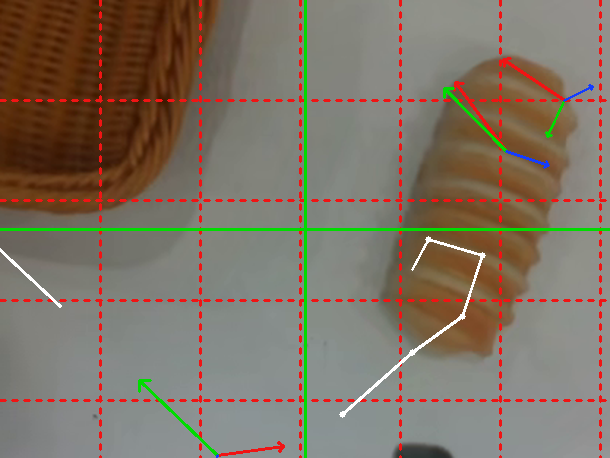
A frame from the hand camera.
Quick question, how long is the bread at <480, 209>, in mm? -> Approx. 146 mm
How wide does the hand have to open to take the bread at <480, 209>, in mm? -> Approx. 62 mm
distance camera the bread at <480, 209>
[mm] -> Approx. 397 mm
